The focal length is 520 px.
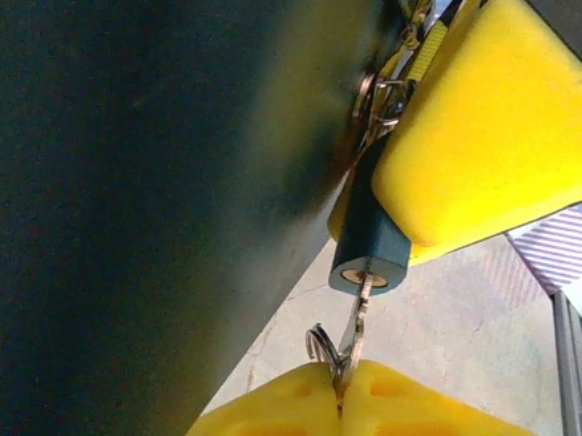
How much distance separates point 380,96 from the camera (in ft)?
0.293

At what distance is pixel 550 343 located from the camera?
502 millimetres

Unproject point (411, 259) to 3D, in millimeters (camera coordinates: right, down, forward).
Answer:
(21, 7, 90)

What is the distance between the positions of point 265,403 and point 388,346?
8.78 inches

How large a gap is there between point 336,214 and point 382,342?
20.4 cm

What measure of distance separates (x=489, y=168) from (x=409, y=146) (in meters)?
0.012

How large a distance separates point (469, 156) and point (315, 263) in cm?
20.5

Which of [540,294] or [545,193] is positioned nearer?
[545,193]

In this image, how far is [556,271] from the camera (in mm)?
656

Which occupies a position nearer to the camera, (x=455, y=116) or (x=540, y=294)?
(x=455, y=116)

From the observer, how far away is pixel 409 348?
30.2 centimetres

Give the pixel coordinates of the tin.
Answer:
(118, 168)

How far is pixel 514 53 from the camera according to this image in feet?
0.235

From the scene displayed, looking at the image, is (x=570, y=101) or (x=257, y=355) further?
(x=257, y=355)

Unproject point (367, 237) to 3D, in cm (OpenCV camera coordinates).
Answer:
(1.2, 0.3, 8.4)

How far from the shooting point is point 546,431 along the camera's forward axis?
1.258ft

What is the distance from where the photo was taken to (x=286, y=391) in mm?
81

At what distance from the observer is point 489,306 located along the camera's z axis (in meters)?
0.435
